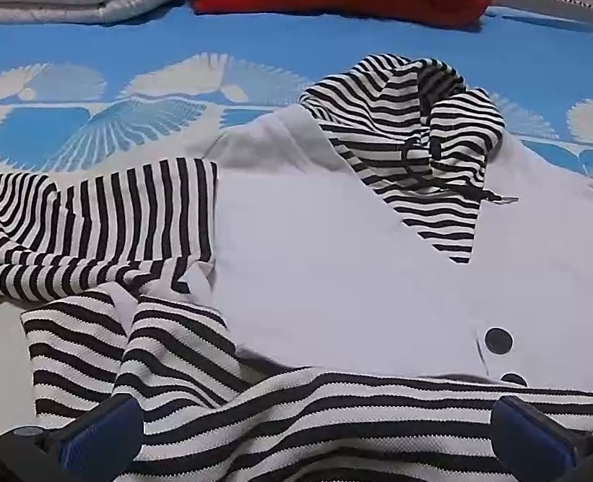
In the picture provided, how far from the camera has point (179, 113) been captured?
612mm

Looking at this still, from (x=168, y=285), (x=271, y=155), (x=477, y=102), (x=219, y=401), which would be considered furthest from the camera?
(x=477, y=102)

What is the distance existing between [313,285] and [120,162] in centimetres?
25.3

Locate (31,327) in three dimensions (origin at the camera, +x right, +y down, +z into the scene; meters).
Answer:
(-0.137, 0.043, 0.250)

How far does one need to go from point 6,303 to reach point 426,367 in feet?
1.023

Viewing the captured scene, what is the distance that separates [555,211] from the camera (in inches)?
19.06

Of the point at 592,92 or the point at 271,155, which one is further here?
the point at 592,92

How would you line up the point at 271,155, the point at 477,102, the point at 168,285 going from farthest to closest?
the point at 477,102 → the point at 271,155 → the point at 168,285

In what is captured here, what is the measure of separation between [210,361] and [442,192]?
0.983 ft

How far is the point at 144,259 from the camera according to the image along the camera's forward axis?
416mm

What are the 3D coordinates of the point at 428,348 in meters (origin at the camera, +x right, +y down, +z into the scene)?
(0.089, 0.072, 0.349)

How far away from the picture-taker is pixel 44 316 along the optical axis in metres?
0.258

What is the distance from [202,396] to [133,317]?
0.063 m

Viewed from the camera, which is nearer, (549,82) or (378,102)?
(378,102)

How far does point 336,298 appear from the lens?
0.385 m

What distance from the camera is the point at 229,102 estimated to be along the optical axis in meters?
0.640

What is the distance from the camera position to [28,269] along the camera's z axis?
0.367 m

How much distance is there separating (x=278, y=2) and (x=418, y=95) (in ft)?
1.582

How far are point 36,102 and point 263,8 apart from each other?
0.479m

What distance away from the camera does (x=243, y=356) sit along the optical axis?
28.5cm

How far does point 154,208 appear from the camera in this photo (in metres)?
0.447

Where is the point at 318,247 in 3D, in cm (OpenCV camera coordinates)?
(1.8, 0.5, 42.8)
